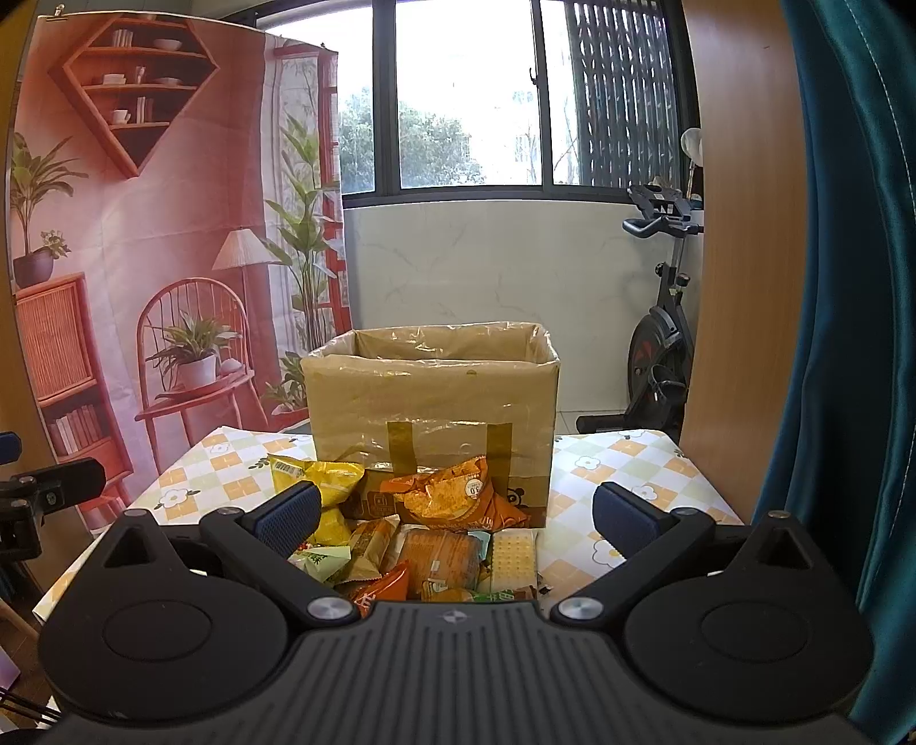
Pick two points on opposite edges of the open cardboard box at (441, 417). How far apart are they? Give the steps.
Actual span ≈ 28.8 cm
Endpoints: (308, 406), (555, 427)
Span in pixels = √((555 - 308)² + (427 - 406)²) = 248 px
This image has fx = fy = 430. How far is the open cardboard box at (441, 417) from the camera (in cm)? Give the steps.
Distance = focal length · actual span / span in pixels = 430 · 28.8 / 248 = 49.9 cm
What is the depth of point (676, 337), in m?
1.335
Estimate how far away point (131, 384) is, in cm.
95.1
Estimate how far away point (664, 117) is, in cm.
165.6
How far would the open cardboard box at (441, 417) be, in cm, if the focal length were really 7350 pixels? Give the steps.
Distance = focal length · actual span / span in pixels = 7350 · 28.8 / 248 = 853.5 cm
